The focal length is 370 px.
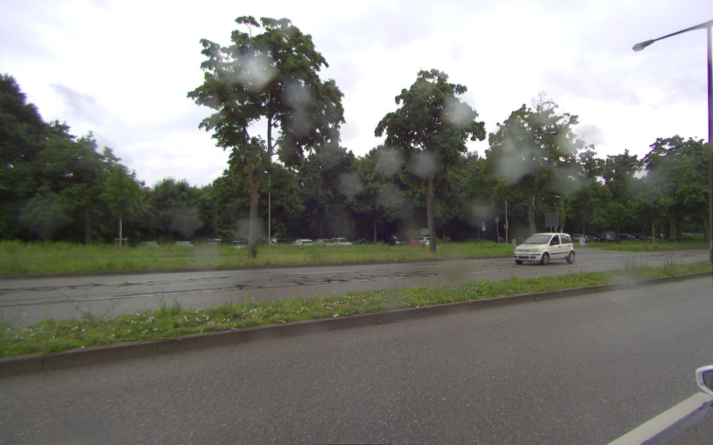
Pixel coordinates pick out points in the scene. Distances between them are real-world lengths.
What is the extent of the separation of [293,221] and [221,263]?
30.6 meters

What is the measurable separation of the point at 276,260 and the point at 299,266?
2063mm

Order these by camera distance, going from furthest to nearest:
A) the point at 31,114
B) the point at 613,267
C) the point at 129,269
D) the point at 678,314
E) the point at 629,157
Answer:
the point at 629,157
the point at 31,114
the point at 129,269
the point at 613,267
the point at 678,314

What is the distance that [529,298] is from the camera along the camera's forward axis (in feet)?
25.1

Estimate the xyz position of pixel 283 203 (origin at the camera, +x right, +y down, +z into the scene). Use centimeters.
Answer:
(-756, -206, 3677)

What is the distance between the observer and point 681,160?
150 ft

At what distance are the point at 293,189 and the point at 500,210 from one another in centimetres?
4063

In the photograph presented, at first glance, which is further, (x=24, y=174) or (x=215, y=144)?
(x=24, y=174)

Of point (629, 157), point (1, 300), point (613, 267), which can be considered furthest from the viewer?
point (629, 157)

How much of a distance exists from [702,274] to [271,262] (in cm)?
1621

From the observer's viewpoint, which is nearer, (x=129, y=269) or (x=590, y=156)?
(x=129, y=269)

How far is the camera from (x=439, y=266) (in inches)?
622

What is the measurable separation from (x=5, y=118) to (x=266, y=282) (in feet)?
113

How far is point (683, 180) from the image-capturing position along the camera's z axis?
4458 centimetres

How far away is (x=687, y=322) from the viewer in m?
5.94

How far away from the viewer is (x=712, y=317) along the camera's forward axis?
21.0ft

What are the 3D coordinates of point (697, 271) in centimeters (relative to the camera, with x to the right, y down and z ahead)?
(1160, 153, 1253)

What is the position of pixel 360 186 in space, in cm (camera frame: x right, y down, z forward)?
(16, -446, 4375)

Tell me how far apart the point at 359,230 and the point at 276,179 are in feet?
104

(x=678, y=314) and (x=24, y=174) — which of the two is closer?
(x=678, y=314)

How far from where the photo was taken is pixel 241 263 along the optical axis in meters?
16.6

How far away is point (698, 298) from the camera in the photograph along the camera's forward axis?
319 inches

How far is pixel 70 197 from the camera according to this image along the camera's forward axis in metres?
28.7
